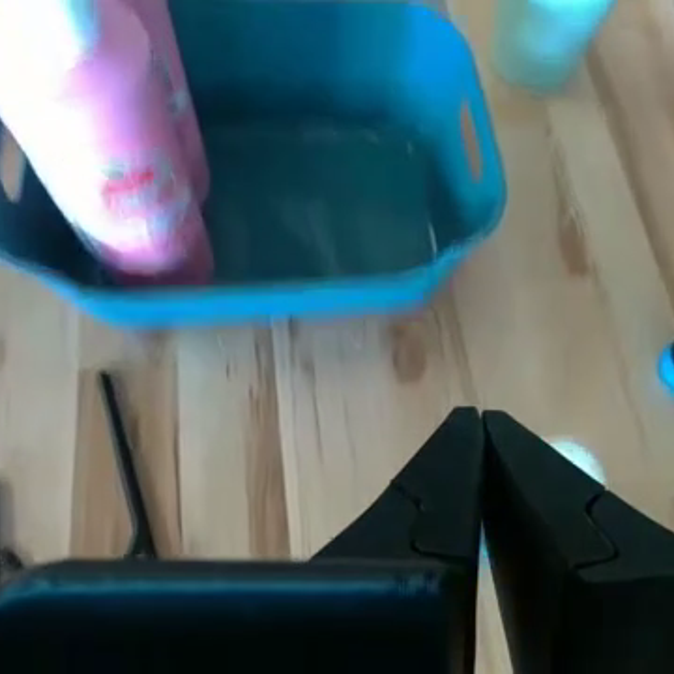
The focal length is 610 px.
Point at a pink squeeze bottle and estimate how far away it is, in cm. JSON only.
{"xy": [58, 53], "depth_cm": 16.4}
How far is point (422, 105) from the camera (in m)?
0.327
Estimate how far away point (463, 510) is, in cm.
6.9
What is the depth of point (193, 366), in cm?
28.5
